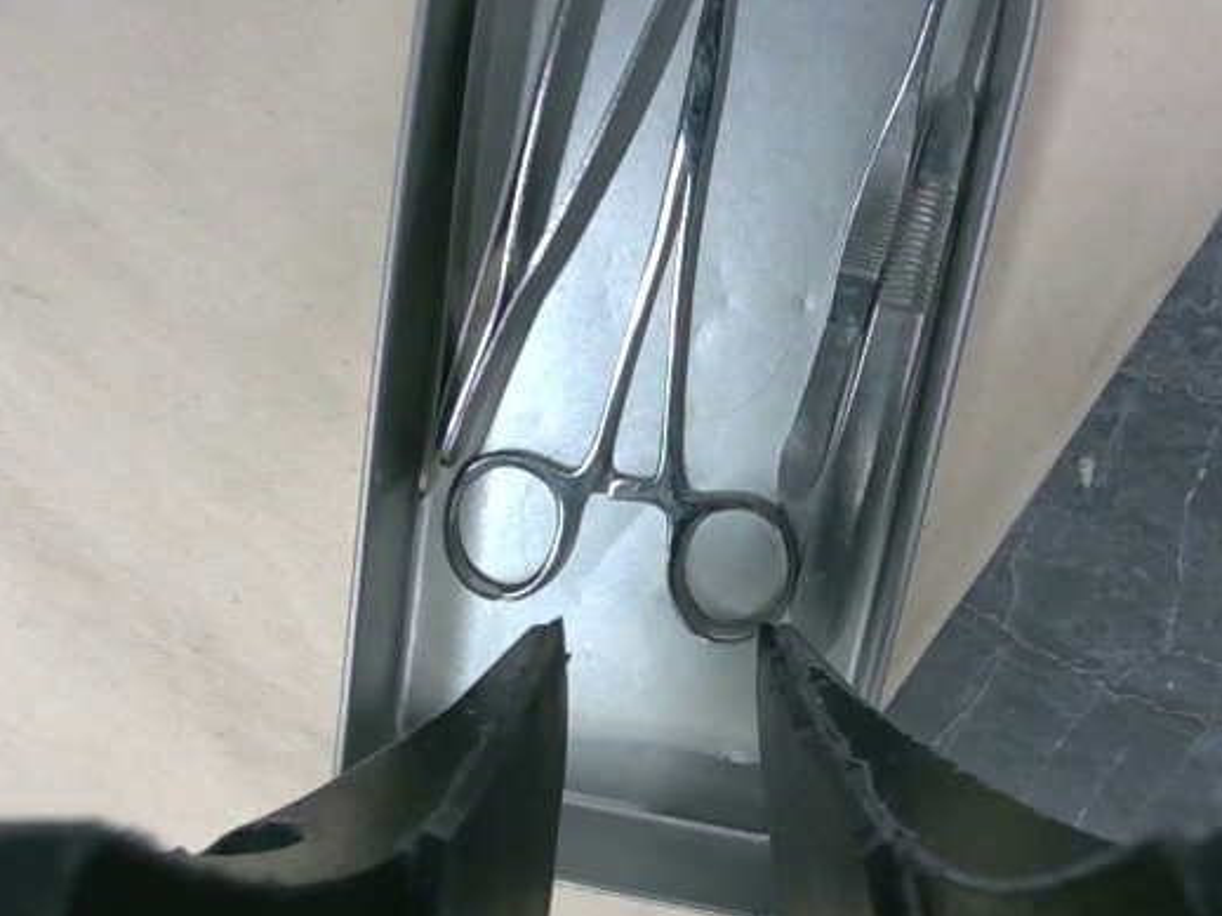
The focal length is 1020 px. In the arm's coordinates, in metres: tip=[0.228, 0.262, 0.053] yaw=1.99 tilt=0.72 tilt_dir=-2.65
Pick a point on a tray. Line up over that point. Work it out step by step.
Tray: at (665, 801)
Spot straight below the gripper: (677, 580)
Offset right in the picture ≈ -0.003 m
Offset up in the picture ≈ -0.044 m
Picture right, in the arm's axes = (cos(yaw), sin(yaw)) = (cos(1.99), sin(1.99)) = (-0.407, 0.913)
Picture up, in the arm's axes = (-sin(yaw), cos(yaw)) = (-0.913, -0.407)
Move = offset right · picture right + offset up · picture up = -0.003 · (-0.407, 0.913) + (-0.044) · (-0.913, -0.407) = (0.041, 0.015) m
Target = tip + move = (0.228, 0.262) + (0.041, 0.015) = (0.269, 0.277) m
Distance to move = √(0.041² + 0.015²) = 0.044 m
Lined up before the move (within 0.02 m)? 0.044 ≥ 0.02, so no
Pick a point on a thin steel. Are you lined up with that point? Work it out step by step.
Thin steel: at (582, 479)
Spot straight below the gripper: (677, 580)
Offset right in the picture ≈ -0.017 m
Offset up in the picture ≈ 0.020 m
Picture right, in the arm's axes = (cos(yaw), sin(yaw)) = (cos(1.99), sin(1.99)) = (-0.407, 0.913)
Picture up, in the arm's axes = (-sin(yaw), cos(yaw)) = (-0.913, -0.407)
Move = offset right · picture right + offset up · picture up = -0.017 · (-0.407, 0.913) + 0.020 · (-0.913, -0.407) = (-0.011, -0.024) m
Target = tip + move = (0.228, 0.262) + (-0.011, -0.024) = (0.217, 0.238) m
Distance to move = √((-0.011)² + (-0.024)²) = 0.026 m
Lined up (within 0.02 m)? 0.026 ≥ 0.02, so no
